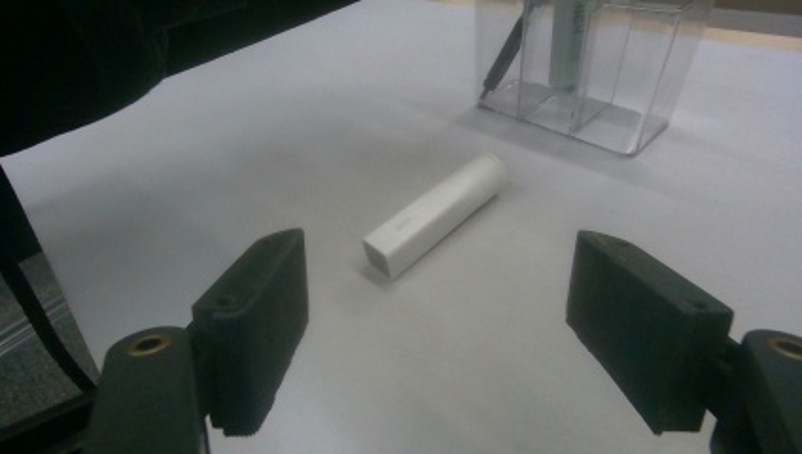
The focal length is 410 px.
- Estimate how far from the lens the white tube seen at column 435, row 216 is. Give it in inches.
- The camera is 8.2 inches from the white tube seen at column 435, row 216.
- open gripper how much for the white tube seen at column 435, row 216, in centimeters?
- It's about 2.5 centimeters across.
